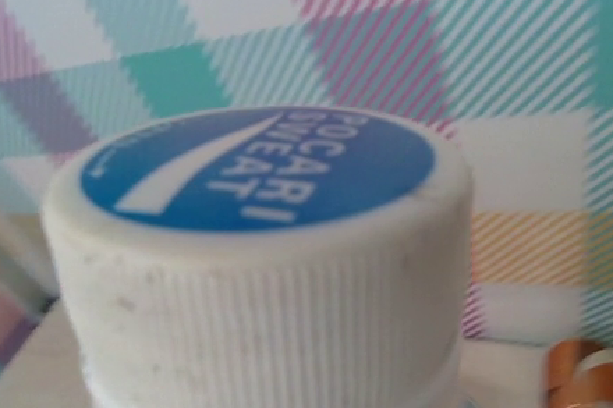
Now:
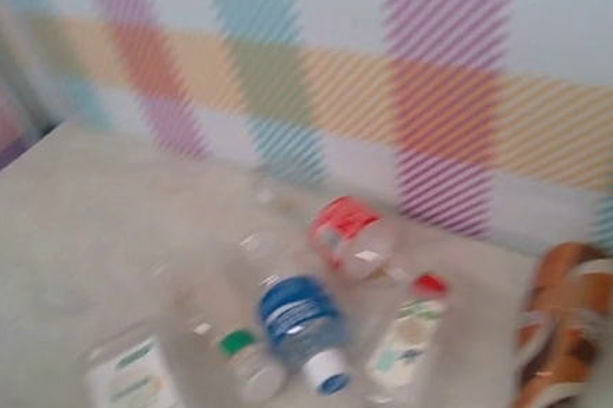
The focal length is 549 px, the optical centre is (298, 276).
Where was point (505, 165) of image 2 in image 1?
[489, 278]
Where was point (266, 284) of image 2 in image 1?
out of view
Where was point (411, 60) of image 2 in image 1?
hidden
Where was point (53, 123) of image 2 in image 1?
[51, 298]
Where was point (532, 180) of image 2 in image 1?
[517, 286]
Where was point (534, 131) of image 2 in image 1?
[508, 250]
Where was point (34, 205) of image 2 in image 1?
[54, 389]
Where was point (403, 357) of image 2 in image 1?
out of view
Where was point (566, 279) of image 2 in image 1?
[573, 377]
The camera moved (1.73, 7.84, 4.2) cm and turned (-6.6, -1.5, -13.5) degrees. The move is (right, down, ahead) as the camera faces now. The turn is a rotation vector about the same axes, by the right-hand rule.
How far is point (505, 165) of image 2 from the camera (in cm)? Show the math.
Match in image 1: (489, 278)
Lens distortion: small
Without the rotation = (489, 278) rotated by (6.6, 1.5, 13.5) degrees = (507, 262)
Disparity in y = 262 - 165 = 97 px
Pixels from centre = 262 - 276 = -14 px
Depth = (focal length * move down - pixels from centre * move ahead) / disparity = (549 * 7.84 - (-14) * 4.2) / 97 = (4304.16 - (-58.8)) / 97 = 4362.96 / 97 = 45.0 cm
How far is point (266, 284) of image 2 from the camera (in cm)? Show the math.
Match in image 1: out of view, so can't triangulate
Depth ~ 52.5 cm
